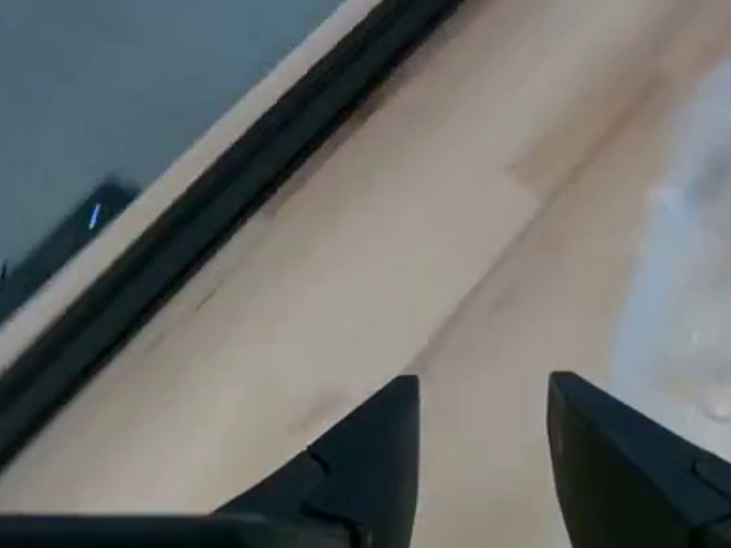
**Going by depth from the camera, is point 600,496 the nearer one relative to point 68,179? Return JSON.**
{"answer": true}

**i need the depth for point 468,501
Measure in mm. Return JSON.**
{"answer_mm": 226}

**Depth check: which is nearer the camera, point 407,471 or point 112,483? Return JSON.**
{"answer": "point 407,471"}

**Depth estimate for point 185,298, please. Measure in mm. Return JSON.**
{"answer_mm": 265}

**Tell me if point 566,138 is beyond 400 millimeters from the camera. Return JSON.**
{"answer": false}

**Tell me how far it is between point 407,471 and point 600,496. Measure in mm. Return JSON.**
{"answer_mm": 27}

